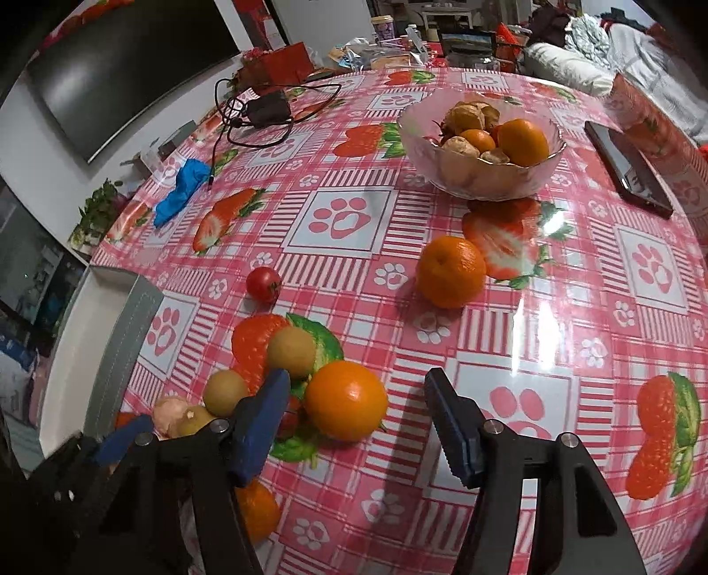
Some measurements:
the cherry tomato at (264, 284) range from camera: 0.157 m
Distance (the surface at (346, 152), the cherry tomato at (264, 284)): 0.166 m
further back: the surface at (328, 197) or the surface at (474, 366): The surface at (328, 197)
which nearer the surface at (463, 212) or the orange at (346, 400): The orange at (346, 400)
distance from the orange at (346, 400) to the surface at (434, 339): 0.058 m
camera-nearest of the surface at (434, 339) and the surface at (476, 96): The surface at (434, 339)
sensor-to-surface at (394, 203) distance: 0.187 m
